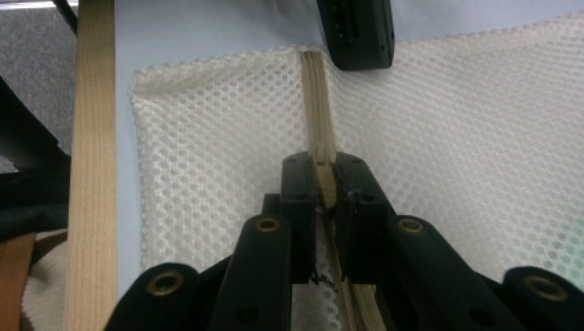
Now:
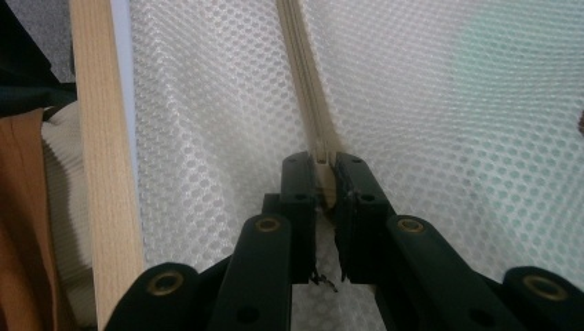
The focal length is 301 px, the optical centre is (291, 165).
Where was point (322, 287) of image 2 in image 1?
moved
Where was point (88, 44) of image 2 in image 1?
[86, 226]
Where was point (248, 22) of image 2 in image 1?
hidden
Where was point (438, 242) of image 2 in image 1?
on the gripper
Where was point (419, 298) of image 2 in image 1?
on the gripper
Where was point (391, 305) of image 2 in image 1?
on the gripper
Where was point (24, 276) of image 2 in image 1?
out of view
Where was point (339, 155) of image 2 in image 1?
on the gripper
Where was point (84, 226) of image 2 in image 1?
out of view
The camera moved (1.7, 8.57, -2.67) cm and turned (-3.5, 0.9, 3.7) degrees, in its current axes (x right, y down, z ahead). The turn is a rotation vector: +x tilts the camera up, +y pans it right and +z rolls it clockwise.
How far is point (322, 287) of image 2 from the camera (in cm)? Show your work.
Same point in image 1: it moved, so can't triangulate
Depth by eye ~ 8.9 cm
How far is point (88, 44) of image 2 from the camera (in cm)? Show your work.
Same point in image 1: (86, 226)
Lens distortion: small
Without the rotation = (86, 226) rotated by (3.5, -0.9, -3.7) degrees = (85, 221)
Disparity in y = 221 - 44 = 177 px
Pixels from centre = 221 - 165 = 56 px
Depth = (focal length * move down - pixels from centre * move ahead) / disparity = (301 * 8.57 - 56 * (-2.67)) / 177 = (2579.57 - (-149.52)) / 177 = 2729.09 / 177 = 15.4 cm
